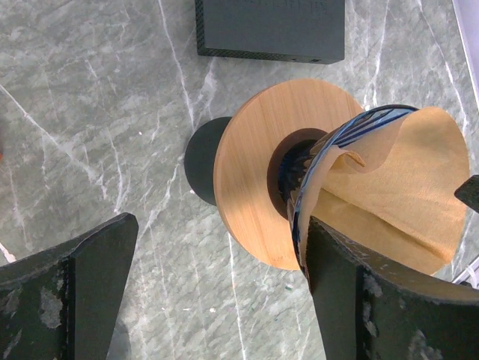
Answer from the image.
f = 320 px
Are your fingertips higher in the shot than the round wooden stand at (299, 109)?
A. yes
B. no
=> B.
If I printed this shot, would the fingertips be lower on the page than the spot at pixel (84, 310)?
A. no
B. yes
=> A.
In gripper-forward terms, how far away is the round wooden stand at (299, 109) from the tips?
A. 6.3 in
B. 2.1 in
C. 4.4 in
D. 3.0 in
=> D.
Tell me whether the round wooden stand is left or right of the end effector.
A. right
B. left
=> A.
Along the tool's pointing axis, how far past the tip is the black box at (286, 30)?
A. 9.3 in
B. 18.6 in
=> A.
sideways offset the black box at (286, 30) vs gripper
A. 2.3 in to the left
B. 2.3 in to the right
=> B.
